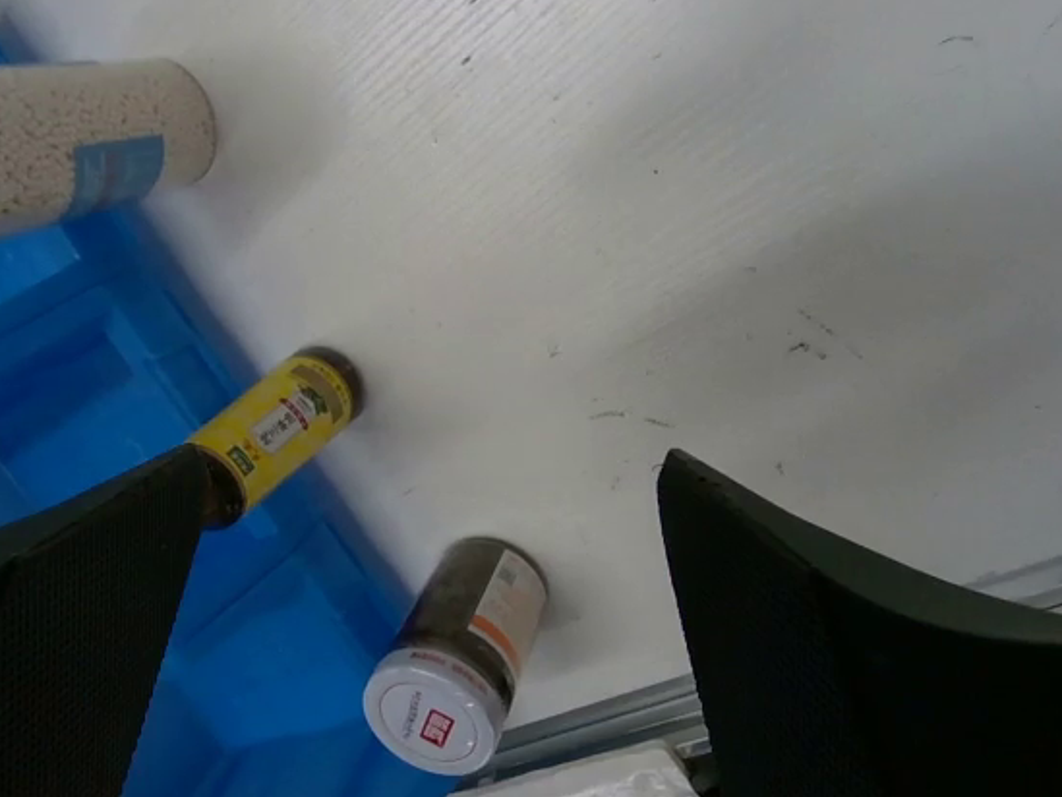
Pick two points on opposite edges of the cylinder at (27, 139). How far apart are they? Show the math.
True span ≈ 5.6 cm
Edge pixels: (24, 66), (32, 226)
Span in pixels = √((32 − 24)² + (226 − 66)²) = 160 px
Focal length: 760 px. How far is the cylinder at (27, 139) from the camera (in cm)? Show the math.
Depth = focal length × true span / span in pixels = 760 × 5.6 / 160 = 26.6 cm
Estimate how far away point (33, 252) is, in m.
0.412
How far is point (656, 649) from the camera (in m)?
0.384
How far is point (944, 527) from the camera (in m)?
0.311
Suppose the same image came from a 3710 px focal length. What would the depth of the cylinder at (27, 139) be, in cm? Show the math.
Depth = focal length × true span / span in pixels = 3710 × 5.6 / 160 = 129.8 cm
